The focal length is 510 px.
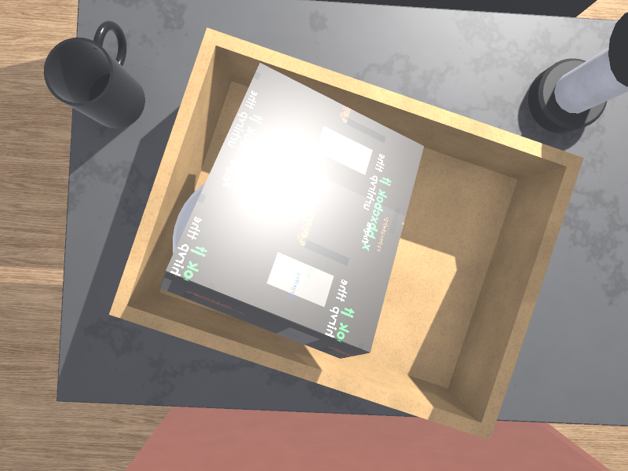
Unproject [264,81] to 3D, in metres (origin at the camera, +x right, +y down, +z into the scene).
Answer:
(-0.044, -0.139, 0.463)

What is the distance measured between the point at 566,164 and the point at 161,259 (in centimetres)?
44.2

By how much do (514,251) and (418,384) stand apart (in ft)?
0.62

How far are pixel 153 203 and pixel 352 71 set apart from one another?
296mm

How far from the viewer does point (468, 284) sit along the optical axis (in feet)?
2.07

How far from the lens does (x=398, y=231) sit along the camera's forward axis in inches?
18.28

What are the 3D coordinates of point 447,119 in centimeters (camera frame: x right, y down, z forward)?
(13.4, -11.6, 51.4)

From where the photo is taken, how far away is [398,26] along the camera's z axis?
63.4 centimetres

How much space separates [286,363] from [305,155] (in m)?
0.21

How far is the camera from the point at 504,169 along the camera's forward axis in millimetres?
611

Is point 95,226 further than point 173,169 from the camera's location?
Yes

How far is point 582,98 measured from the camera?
0.56 meters

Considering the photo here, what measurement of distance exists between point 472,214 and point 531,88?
170 millimetres

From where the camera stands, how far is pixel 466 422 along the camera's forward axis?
514mm

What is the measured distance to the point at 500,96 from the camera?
637 mm

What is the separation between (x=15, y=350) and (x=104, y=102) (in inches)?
47.23

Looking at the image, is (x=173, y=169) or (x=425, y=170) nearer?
(x=173, y=169)

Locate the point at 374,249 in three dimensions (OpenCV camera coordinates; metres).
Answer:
(0.054, 0.012, 0.451)

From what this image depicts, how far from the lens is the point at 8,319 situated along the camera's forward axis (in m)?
1.45

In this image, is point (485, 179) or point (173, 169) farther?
point (485, 179)

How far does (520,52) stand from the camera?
25.11 inches
